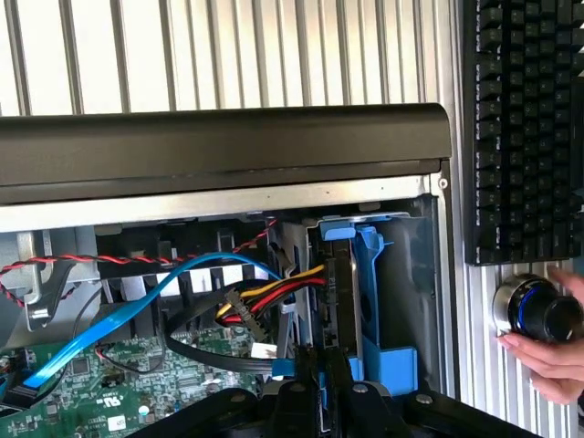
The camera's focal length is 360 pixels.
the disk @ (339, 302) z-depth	19.2 cm
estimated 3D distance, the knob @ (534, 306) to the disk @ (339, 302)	27.7 cm
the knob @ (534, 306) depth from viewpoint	35.7 cm
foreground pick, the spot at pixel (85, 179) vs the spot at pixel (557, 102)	the spot at pixel (85, 179)
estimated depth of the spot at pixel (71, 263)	20.3 cm
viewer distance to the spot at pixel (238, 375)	31.7 cm
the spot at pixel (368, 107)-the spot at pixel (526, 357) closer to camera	the spot at pixel (368, 107)
